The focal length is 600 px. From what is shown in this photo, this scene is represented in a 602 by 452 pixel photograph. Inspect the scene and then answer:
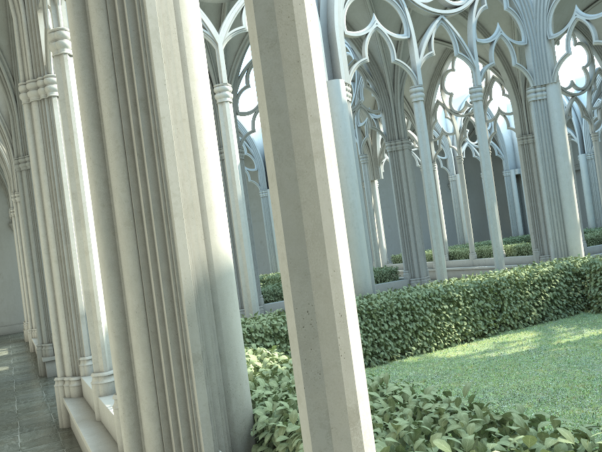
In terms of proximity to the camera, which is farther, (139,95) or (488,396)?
(488,396)

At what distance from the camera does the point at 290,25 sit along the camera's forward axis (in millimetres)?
1546

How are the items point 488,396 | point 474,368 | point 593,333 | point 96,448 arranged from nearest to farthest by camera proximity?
point 96,448 < point 488,396 < point 474,368 < point 593,333

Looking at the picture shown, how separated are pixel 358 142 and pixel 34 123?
10711mm

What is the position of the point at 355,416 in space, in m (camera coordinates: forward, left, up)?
(1.51, -0.14, -0.49)

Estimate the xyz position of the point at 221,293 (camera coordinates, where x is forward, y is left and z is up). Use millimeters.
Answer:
(3069, 407, -348)

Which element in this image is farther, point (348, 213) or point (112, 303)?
point (348, 213)

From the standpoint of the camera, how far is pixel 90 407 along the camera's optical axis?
624 centimetres

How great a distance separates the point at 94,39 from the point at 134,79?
1.01 feet

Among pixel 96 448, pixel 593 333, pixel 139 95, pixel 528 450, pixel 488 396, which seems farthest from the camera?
pixel 593 333

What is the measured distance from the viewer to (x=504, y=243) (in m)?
26.3

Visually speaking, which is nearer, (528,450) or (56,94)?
(528,450)

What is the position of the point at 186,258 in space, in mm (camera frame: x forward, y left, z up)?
(2801, 534, -150)

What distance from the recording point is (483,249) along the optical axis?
19698 millimetres

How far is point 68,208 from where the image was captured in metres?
6.94

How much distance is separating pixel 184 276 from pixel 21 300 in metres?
22.2

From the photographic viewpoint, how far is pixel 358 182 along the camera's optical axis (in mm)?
8966

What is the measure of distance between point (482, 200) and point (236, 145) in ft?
88.5

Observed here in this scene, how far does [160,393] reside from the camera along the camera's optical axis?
286 cm

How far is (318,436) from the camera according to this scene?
5.02 feet

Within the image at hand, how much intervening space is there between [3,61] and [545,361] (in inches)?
406

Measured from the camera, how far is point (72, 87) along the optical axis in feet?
18.9

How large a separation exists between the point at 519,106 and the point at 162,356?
16.4 meters
